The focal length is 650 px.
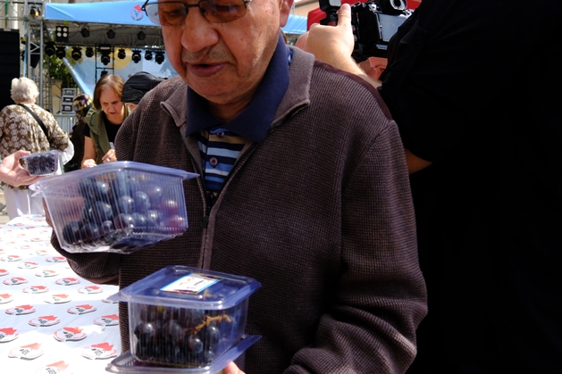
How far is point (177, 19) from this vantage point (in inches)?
41.5

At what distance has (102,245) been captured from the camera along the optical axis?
41.6 inches

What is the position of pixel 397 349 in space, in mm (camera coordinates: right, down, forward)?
(172, 244, 1010)

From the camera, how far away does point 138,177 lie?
1.04m

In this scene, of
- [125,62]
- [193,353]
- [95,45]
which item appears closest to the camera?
[193,353]

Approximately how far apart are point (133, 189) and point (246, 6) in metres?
0.34

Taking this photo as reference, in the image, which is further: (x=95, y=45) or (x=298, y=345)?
(x=95, y=45)

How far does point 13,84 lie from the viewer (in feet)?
21.7

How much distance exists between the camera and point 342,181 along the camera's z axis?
41.0 inches

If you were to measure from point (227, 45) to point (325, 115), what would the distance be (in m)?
0.19

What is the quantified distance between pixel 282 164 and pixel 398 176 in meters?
0.18

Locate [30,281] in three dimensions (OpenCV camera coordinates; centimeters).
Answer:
(-124, 47, 314)

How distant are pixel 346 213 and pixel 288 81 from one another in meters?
0.25

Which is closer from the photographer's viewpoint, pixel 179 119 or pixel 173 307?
pixel 173 307

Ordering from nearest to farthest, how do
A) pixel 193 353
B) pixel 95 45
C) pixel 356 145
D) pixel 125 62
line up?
pixel 193 353 < pixel 356 145 < pixel 95 45 < pixel 125 62

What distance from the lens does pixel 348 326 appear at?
101 cm

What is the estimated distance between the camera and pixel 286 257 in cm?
106

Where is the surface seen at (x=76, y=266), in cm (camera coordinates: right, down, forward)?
(-38, 15, 120)

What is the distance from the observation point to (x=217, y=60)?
3.50 ft

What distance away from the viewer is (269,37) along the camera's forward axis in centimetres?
109

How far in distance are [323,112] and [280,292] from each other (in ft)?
0.98

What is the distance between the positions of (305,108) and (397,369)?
43 cm

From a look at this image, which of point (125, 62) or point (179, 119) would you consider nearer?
point (179, 119)
